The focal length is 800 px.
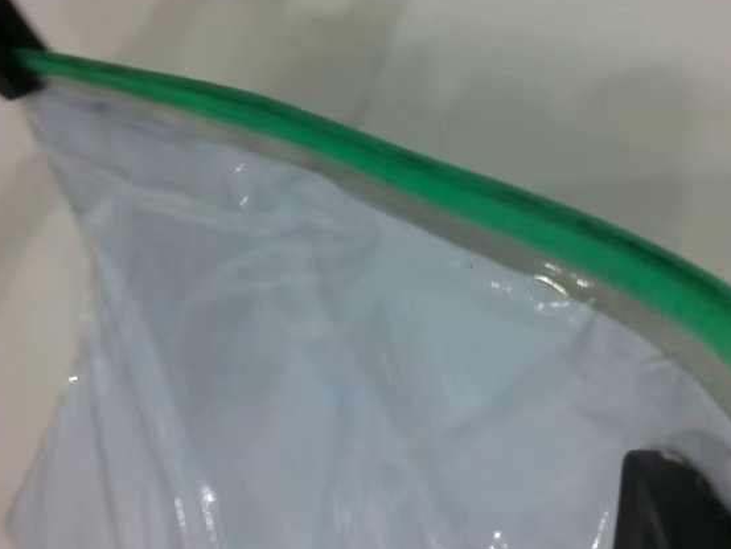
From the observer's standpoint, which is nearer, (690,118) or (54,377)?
(690,118)

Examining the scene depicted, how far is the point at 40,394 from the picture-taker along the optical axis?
0.387 m

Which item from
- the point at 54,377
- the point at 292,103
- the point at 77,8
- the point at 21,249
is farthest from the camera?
the point at 77,8

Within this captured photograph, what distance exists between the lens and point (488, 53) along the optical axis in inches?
11.52

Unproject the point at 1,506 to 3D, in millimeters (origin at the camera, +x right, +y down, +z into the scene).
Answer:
(-169, 108, 379)

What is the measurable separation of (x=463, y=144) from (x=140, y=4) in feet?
0.818

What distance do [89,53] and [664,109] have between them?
0.339m

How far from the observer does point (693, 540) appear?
0.097m

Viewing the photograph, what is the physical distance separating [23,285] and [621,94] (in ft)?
1.046

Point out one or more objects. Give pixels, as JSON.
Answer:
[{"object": "zipper", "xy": [492, 205]}, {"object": "bag", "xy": [335, 400]}]

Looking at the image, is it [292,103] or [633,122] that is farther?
[292,103]

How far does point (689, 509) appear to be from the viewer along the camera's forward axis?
4.01 inches

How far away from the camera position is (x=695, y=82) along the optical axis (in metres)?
0.242

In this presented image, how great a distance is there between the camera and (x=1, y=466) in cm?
38.9

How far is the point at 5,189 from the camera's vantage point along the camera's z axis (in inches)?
18.55

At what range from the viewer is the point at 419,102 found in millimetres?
304

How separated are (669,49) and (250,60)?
0.196 m

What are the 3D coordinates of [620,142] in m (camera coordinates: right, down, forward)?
(0.079, -0.041, 0.250)
